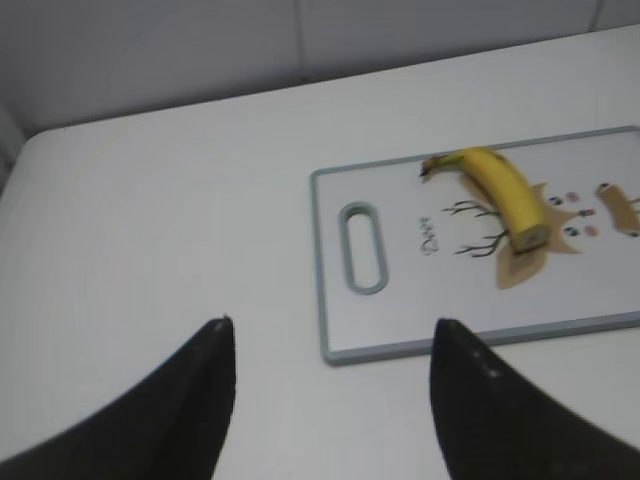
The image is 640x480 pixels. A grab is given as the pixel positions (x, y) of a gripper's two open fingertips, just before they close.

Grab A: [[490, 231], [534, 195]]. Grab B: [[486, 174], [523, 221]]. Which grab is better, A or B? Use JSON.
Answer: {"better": "A", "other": "too_narrow"}

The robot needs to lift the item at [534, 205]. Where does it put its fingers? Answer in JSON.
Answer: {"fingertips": [[473, 210], [534, 184]]}

